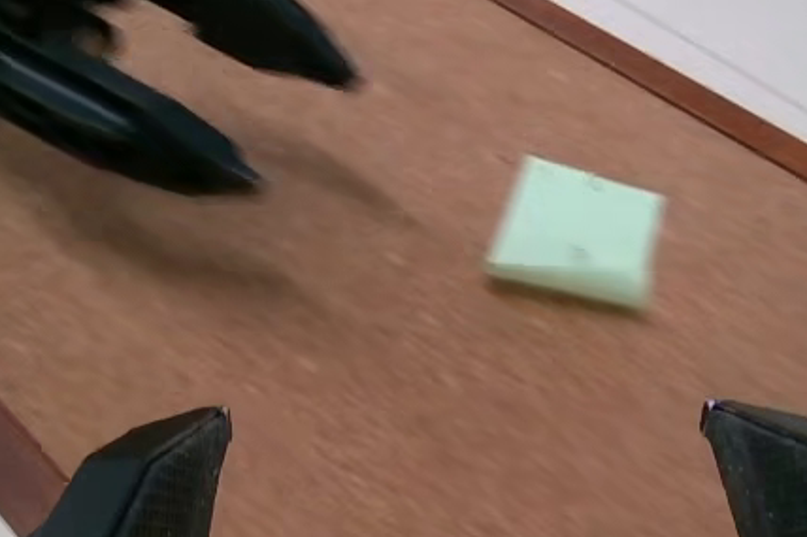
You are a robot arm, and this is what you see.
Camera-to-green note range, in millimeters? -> 253
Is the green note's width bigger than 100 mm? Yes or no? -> No
